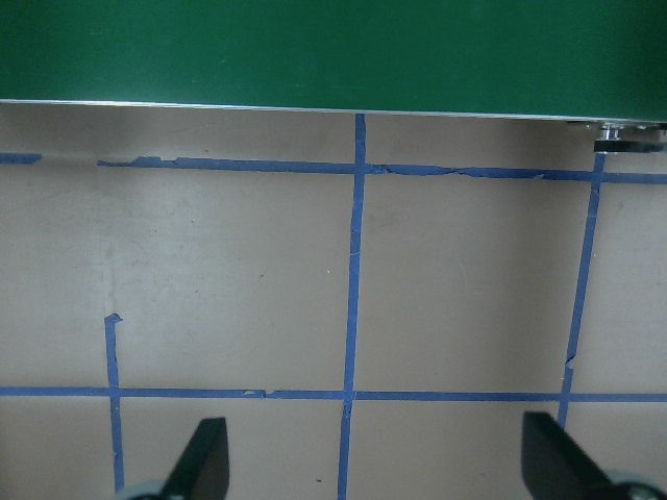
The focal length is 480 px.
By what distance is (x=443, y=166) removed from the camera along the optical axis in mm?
473

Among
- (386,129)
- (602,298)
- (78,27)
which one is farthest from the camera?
(602,298)

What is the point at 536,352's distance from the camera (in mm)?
518

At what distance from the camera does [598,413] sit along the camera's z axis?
536 mm

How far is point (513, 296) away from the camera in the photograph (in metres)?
0.504

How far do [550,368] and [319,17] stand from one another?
42.2 centimetres

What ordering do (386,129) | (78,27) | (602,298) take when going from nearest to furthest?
(78,27) → (386,129) → (602,298)

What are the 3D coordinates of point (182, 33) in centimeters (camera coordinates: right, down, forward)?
(-11.9, -16.6, 37.1)

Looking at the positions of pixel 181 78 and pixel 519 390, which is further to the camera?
pixel 519 390

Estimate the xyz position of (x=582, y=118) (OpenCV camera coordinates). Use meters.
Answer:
(0.202, -0.108, 0.398)

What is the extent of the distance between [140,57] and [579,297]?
474 mm

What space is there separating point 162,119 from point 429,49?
0.251 meters

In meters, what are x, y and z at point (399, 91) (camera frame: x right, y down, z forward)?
(0.050, -0.127, 0.387)

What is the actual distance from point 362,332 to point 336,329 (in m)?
0.028

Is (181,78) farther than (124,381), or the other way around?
(124,381)

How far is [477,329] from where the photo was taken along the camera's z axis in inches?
20.07

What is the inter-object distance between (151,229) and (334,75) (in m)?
0.234

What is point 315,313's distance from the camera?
49.9 centimetres

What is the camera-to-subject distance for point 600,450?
54.6 cm

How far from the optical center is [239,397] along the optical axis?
51.4 centimetres

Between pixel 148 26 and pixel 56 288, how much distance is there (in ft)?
0.901

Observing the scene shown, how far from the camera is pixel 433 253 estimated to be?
1.610 feet

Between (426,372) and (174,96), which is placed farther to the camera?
(426,372)
